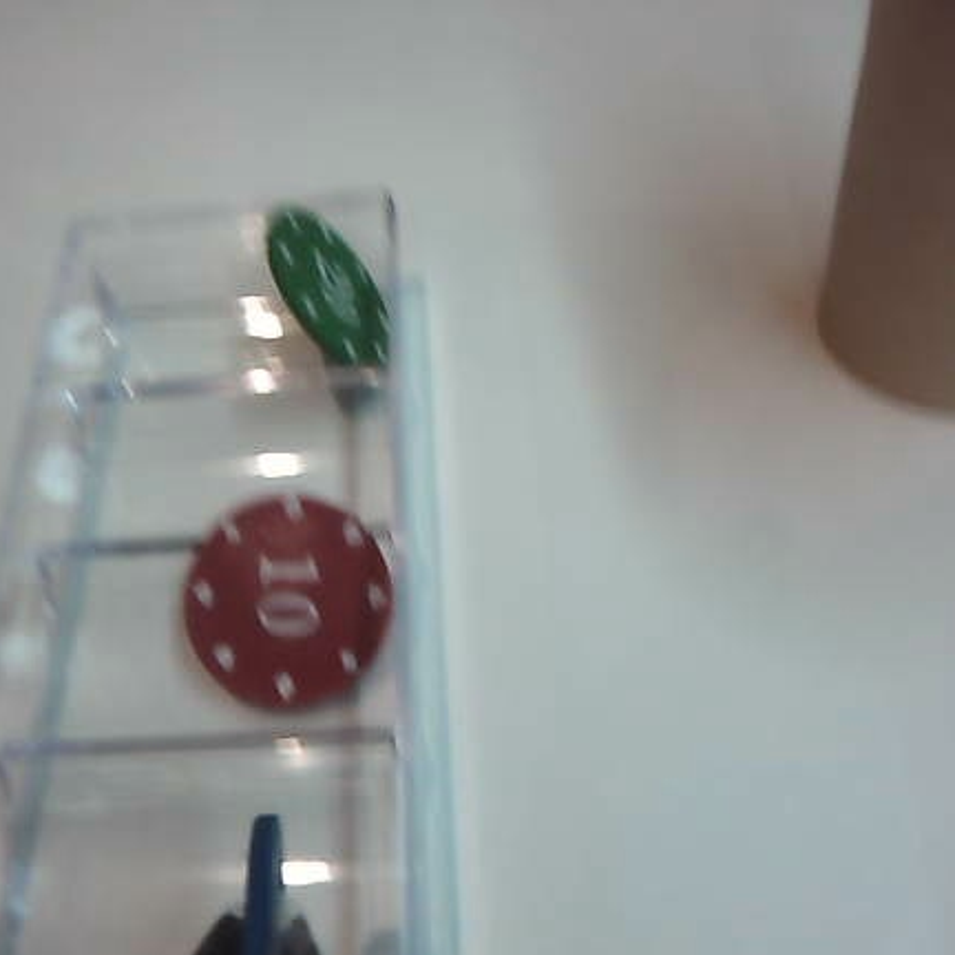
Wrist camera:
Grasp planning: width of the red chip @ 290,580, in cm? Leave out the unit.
4.1
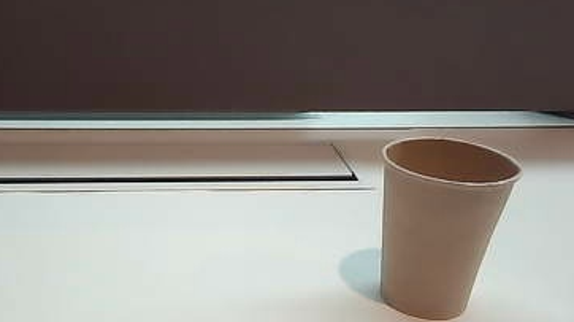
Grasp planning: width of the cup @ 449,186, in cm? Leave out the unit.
6.0
